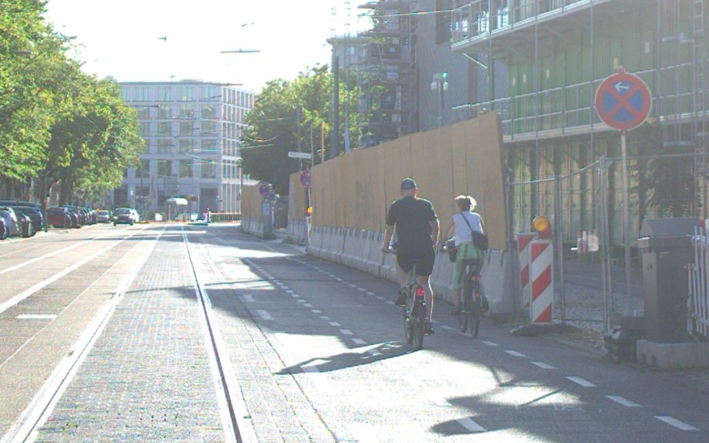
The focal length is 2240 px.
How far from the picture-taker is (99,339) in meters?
25.1

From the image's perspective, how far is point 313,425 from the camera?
51.6 feet

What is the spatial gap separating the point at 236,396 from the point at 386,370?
10.9ft

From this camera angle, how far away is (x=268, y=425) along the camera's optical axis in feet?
51.6

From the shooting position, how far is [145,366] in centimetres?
2084

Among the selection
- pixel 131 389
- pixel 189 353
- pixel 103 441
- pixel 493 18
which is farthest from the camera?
pixel 493 18

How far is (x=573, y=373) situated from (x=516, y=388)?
165cm

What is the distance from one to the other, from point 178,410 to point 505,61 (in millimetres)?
49387

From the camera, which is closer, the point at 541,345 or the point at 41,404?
the point at 41,404

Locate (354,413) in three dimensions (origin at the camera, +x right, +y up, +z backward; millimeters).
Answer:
(2, -1428, -16780)

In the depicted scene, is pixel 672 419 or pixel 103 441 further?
pixel 672 419

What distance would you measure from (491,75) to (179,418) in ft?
173

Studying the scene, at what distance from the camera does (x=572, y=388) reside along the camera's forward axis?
772 inches

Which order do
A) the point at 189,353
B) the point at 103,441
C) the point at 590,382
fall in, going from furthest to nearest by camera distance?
the point at 189,353
the point at 590,382
the point at 103,441

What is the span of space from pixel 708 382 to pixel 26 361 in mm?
6433

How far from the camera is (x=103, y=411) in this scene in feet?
54.4

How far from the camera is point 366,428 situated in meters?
15.6

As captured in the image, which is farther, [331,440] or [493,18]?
[493,18]

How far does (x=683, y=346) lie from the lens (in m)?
21.5

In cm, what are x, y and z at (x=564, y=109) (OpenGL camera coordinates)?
(557, 294, -5949)

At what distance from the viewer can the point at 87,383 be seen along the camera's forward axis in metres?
19.3

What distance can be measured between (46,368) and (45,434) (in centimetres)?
544

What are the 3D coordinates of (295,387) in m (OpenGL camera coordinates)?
(-0.49, -1.39, -18.79)
